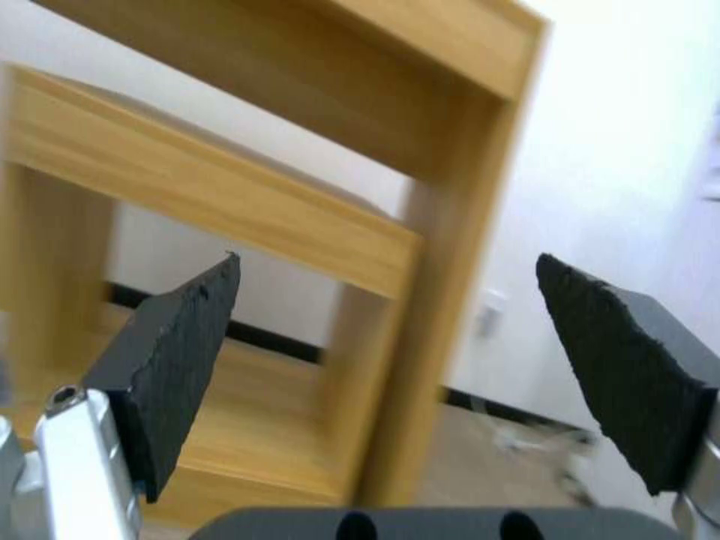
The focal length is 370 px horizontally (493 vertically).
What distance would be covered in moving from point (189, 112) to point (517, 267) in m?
1.201

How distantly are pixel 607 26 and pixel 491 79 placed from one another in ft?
3.558

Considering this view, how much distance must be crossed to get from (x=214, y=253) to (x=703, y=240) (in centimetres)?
141.9

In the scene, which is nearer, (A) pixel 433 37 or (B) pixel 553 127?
(A) pixel 433 37

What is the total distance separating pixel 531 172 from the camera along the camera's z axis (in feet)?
4.363

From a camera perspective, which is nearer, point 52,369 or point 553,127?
point 52,369

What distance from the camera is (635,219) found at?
1.443 metres

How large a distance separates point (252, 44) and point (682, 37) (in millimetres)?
1547

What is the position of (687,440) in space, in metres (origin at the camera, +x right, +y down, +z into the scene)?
(0.071, 0.027, 0.078)

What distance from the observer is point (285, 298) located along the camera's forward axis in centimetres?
123.9

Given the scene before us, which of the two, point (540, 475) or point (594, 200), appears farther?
point (594, 200)

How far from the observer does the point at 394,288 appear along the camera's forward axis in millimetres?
613

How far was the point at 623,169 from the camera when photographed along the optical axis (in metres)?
1.390

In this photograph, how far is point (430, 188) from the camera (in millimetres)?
740

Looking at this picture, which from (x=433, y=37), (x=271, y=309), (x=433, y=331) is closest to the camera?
(x=433, y=37)

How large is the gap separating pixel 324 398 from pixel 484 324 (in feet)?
2.525

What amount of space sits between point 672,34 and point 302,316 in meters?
1.542

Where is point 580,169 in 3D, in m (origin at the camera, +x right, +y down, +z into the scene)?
(0.829, -0.292, 1.361)

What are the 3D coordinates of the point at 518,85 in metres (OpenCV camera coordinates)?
(0.233, -0.206, 0.533)

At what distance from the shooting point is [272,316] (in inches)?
48.91

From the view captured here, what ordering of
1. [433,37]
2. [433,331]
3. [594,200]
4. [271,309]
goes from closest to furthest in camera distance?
[433,37] < [433,331] < [271,309] < [594,200]

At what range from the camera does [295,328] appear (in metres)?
1.265

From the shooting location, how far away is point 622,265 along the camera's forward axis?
4.842ft
